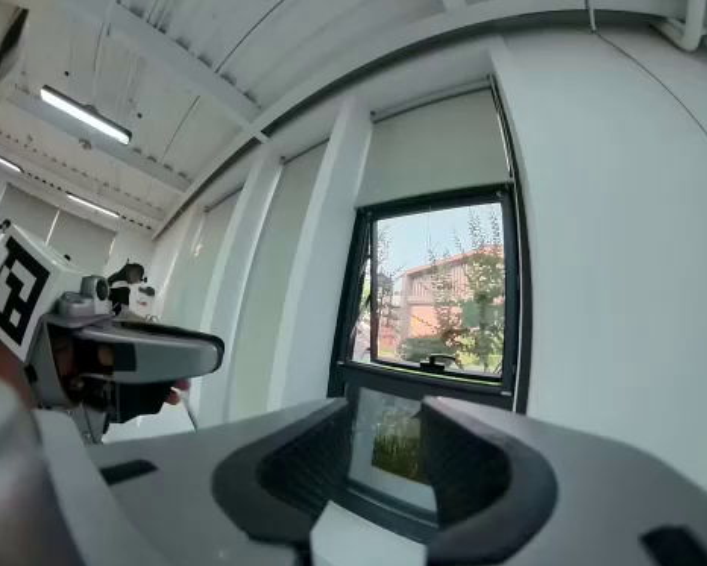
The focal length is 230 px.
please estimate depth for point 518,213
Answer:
26.4 inches
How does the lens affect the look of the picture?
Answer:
It is a wide-angle view that makes straight lines in the room look curved or tilted.
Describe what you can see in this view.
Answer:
A grey gripper with two dark, textured jaws is in the foreground of a white room, with another grey device carrying a black-and-white square marker on the left. Behind them is a dark-framed window with a pale blind pulled partly down, looking out on greenery and an orange-toned building. The white ceiling has beams and long light fittings.
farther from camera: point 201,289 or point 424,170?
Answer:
point 201,289
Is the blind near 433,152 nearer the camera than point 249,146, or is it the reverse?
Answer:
the blind near 433,152
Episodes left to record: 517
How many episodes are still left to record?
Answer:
There are 517 episodes left to record.
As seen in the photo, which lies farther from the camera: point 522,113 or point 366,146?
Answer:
point 366,146
